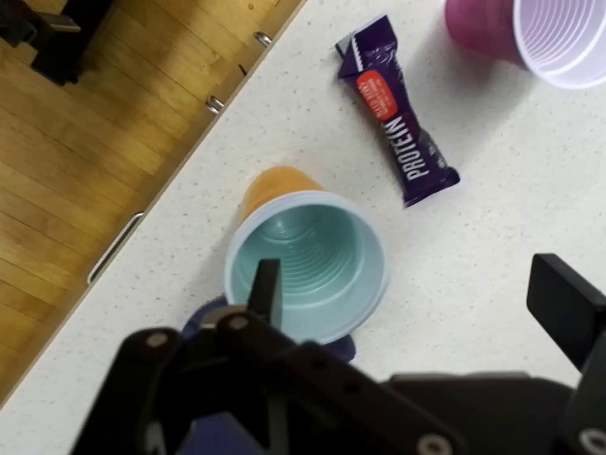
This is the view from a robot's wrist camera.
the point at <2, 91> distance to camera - 111.8 cm
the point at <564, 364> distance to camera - 50.7 cm
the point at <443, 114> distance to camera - 37.3 cm
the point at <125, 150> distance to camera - 121.0 cm
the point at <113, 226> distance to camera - 128.2 cm
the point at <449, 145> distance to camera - 38.3 cm
